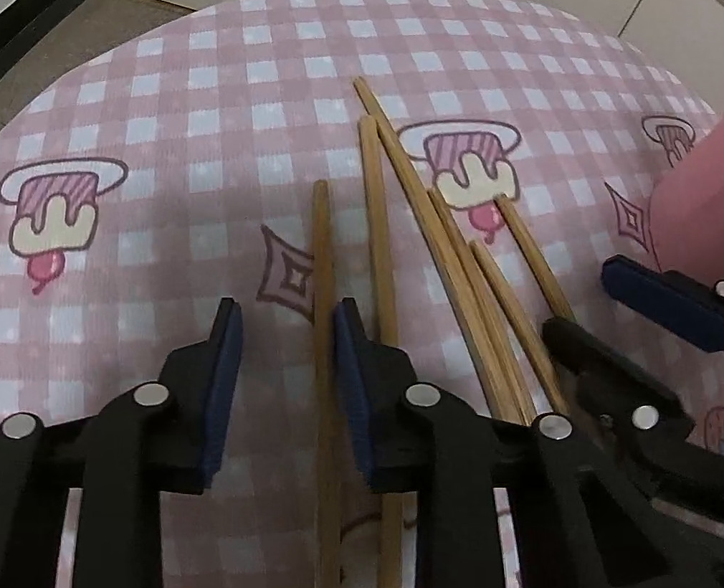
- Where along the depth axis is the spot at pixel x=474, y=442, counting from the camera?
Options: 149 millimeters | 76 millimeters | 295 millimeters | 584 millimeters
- 76 millimeters
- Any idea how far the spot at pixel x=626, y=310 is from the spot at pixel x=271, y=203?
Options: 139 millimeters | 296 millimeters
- 139 millimeters
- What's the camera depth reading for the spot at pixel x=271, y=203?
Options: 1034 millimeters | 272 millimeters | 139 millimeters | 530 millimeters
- 139 millimeters
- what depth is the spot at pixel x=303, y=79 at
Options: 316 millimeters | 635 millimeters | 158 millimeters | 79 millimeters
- 158 millimeters
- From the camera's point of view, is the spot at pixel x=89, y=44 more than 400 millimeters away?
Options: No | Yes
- Yes
